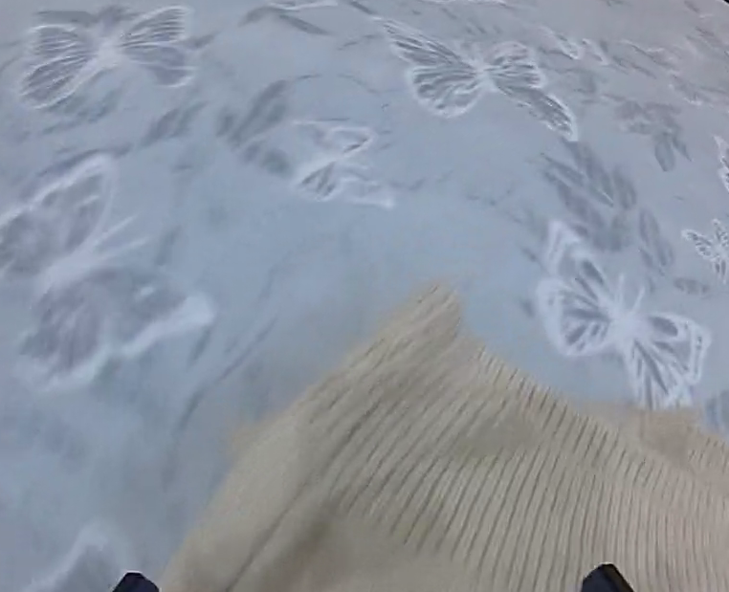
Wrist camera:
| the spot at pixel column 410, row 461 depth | 177 millimetres. |
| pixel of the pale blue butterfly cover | column 176, row 170 |
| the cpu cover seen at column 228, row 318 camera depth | Not in frame. |
